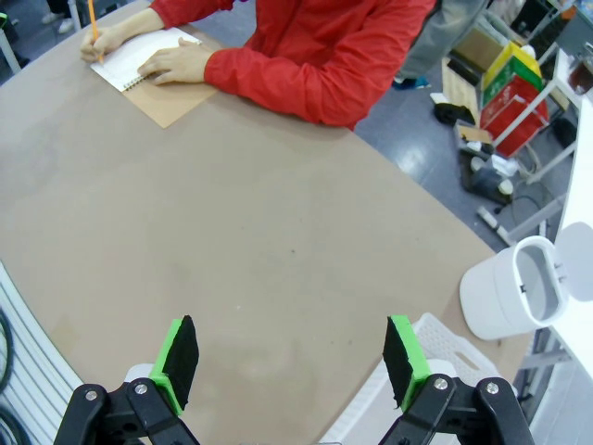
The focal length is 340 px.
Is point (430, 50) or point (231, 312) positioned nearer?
point (231, 312)

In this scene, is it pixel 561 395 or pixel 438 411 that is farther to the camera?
pixel 561 395

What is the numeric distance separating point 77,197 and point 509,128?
2.21 m

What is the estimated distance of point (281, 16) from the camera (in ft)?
2.02

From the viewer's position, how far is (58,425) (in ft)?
1.06

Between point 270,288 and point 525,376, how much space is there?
70.72 inches

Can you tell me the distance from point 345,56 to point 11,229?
63.6 cm

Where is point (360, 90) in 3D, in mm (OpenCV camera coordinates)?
(107, -237, 527)

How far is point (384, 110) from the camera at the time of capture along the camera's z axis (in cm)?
188.1

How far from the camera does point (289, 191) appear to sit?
1.714 ft

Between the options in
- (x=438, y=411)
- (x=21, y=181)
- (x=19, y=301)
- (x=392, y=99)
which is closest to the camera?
(x=438, y=411)

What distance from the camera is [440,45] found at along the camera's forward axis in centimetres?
160.1

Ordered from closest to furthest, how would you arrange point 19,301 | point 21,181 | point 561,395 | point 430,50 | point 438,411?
point 438,411, point 19,301, point 21,181, point 561,395, point 430,50

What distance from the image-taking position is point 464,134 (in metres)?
1.85

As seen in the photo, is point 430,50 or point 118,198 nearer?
point 118,198

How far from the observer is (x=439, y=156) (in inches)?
72.17

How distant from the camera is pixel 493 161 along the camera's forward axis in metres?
1.63

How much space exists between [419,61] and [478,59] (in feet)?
3.41

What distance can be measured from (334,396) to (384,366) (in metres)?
0.08

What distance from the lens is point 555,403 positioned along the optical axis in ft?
3.90

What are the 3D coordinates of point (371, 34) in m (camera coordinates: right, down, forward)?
(0.127, -0.336, 0.499)

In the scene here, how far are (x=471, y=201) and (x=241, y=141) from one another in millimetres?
1629

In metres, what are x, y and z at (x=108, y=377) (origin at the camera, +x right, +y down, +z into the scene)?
(-0.251, 0.196, 0.369)
